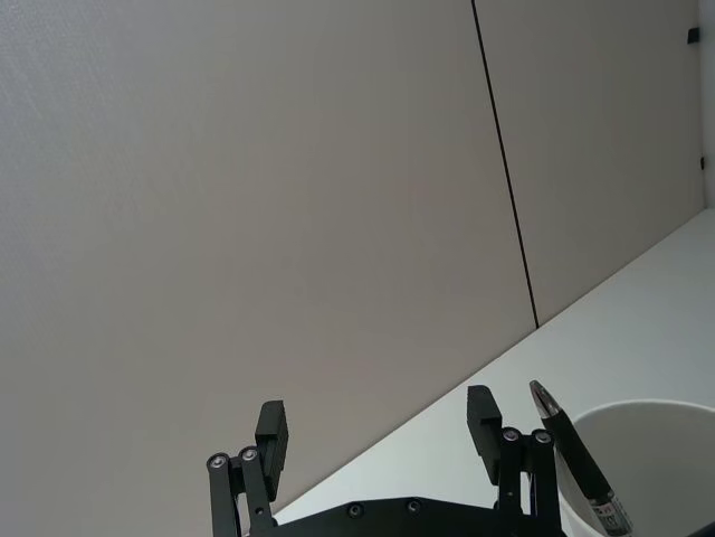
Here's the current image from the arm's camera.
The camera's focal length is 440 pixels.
the cup at pixel (x=637, y=459) observed depth = 22 cm.
deeper of the surface at (x=261, y=377) and the surface at (x=18, y=310) = The surface at (x=261, y=377).
distance from camera to the surface at (x=193, y=430) = 33 cm.
viewer distance to the surface at (x=171, y=195) = 30 cm.
direct distance the cup at pixel (x=637, y=459)–the surface at (x=29, y=267) = 36 cm.
the surface at (x=29, y=267) distance from viewpoint = 27 cm.
sensor-to-surface at (x=310, y=371) distance = 37 cm.
the surface at (x=36, y=297) camera range = 27 cm.
